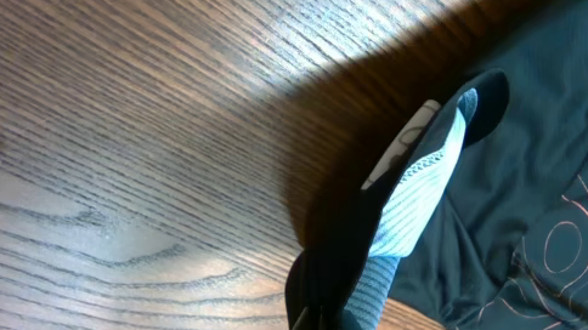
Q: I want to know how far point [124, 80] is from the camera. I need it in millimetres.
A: Point [124, 80] sits about 158 millimetres away.
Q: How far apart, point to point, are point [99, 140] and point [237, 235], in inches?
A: I'd say 3 inches.
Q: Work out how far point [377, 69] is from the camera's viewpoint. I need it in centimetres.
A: I'd estimate 17 centimetres.
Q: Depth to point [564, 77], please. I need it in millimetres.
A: It's roughly 186 millimetres from the lens.
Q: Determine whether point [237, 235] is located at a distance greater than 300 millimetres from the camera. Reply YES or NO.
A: NO
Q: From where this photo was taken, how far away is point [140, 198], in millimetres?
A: Its depth is about 173 millimetres.
